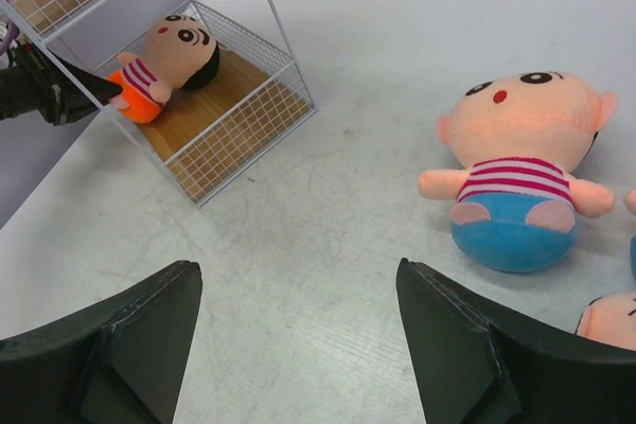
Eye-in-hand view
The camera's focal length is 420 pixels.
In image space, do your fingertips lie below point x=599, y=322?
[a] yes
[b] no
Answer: [b] no
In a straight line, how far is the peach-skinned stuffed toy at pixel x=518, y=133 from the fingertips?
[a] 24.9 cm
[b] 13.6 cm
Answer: [a] 24.9 cm
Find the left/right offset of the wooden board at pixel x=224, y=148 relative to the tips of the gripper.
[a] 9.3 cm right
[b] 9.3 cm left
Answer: [b] 9.3 cm left
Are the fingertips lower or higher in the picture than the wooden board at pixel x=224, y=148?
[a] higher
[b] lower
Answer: [b] lower
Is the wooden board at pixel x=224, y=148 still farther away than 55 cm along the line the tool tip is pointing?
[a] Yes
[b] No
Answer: [b] No
